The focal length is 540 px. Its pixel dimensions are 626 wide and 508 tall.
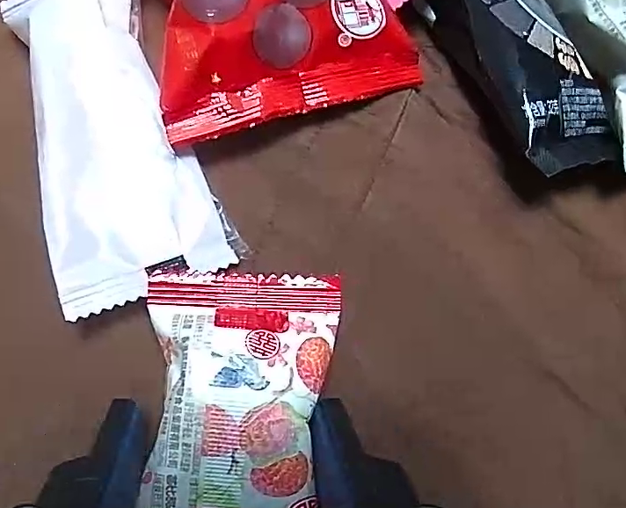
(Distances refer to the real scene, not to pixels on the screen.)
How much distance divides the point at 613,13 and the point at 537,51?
38 millimetres

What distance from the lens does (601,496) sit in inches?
5.78

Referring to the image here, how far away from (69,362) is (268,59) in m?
0.108

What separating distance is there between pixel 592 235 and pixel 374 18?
0.106 meters

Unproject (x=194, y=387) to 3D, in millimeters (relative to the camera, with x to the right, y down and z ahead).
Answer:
(-27, 31, 123)

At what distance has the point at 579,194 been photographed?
0.183 metres

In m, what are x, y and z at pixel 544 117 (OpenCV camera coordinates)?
(0.077, -0.045, 0.164)

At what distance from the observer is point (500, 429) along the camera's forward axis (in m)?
0.151

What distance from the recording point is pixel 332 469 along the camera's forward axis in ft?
0.316

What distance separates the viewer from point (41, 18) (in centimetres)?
15.7

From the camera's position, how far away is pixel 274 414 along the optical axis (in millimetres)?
120

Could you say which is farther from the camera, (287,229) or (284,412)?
(287,229)

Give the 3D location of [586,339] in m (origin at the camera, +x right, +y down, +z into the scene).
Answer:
(0.092, 0.026, 0.164)

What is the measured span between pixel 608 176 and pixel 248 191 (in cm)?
13.8

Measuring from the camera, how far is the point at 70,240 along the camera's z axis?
14.3 cm

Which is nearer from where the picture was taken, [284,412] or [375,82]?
[284,412]

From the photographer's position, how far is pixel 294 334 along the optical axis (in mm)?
131

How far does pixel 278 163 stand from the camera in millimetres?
171

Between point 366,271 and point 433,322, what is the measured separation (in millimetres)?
25

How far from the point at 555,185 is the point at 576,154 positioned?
0.018 metres
